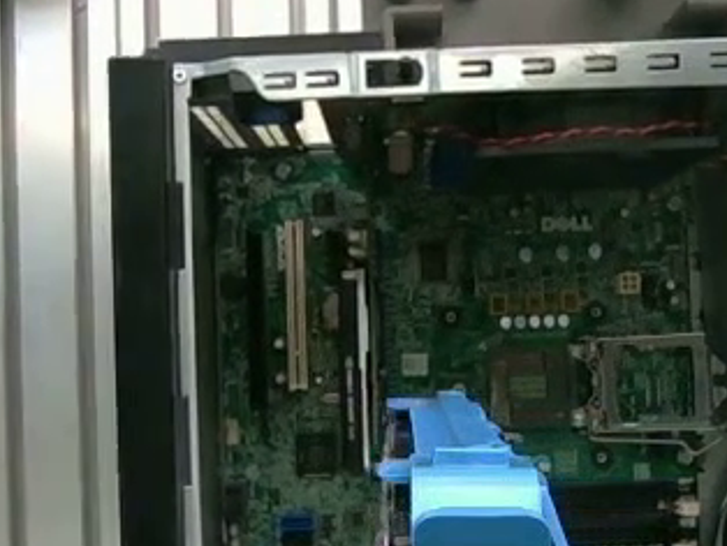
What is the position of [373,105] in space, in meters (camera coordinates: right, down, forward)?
(0.004, -0.062, 0.346)

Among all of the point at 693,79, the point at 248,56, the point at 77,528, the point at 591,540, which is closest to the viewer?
the point at 693,79

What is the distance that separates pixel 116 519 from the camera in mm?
493

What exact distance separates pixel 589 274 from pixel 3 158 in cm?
32.0

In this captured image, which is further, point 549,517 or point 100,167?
point 100,167

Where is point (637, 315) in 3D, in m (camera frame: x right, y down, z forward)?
(0.142, 0.022, 0.468)

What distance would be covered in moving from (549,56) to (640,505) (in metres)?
0.25

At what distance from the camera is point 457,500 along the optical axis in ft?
0.37

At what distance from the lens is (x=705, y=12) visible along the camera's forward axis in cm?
46.0

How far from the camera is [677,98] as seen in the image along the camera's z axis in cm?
33.3

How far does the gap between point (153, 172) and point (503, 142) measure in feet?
0.41

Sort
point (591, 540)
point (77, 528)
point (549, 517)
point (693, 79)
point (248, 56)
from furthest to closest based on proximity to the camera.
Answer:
1. point (77, 528)
2. point (591, 540)
3. point (248, 56)
4. point (693, 79)
5. point (549, 517)

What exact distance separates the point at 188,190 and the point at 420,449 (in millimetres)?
209

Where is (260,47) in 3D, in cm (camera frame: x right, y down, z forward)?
(-3.9, -8.6, 35.7)

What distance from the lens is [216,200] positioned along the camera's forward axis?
48.2 cm

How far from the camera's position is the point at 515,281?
473mm

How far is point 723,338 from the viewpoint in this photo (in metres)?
0.44

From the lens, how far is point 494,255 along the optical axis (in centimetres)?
47.4

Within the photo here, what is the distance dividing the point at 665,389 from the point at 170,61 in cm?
29.3

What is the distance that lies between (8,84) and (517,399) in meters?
0.32

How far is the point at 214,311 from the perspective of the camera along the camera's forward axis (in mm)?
474

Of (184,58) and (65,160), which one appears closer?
(184,58)
